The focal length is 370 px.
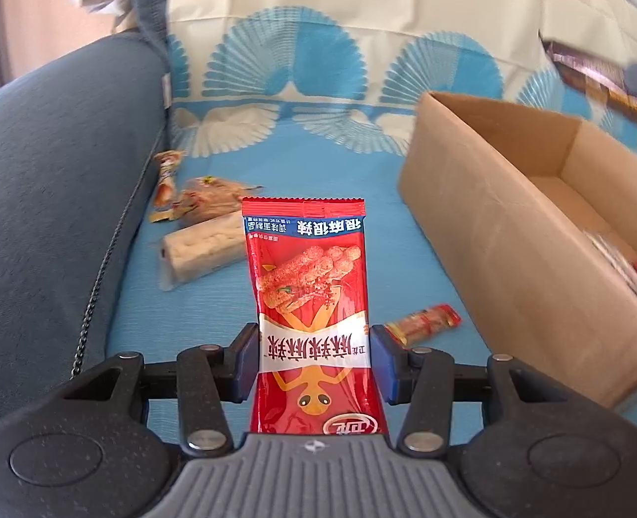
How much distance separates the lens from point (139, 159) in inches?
13.95

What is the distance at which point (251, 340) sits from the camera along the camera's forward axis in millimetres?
125

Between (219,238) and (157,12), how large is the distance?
1.381 feet

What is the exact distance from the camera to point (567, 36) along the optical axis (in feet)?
1.84

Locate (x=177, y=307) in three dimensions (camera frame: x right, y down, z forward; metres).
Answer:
(-0.112, 0.039, 0.279)

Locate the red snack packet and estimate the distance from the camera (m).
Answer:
(310,309), 0.155 m

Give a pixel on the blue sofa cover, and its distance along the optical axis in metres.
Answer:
(318,170), 0.454 metres

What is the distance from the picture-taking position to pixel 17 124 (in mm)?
177

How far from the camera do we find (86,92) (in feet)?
0.85

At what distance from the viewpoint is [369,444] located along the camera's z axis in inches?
2.45

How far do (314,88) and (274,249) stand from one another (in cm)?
47.1

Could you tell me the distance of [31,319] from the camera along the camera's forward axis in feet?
0.48

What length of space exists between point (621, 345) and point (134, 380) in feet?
0.71

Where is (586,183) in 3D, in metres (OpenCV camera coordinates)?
(0.380, -0.103, 0.414)

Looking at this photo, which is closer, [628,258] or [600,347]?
[600,347]

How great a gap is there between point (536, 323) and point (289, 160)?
0.36 m

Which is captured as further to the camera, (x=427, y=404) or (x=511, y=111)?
(x=511, y=111)

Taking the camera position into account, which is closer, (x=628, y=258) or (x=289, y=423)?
(x=289, y=423)

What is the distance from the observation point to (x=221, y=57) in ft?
1.62
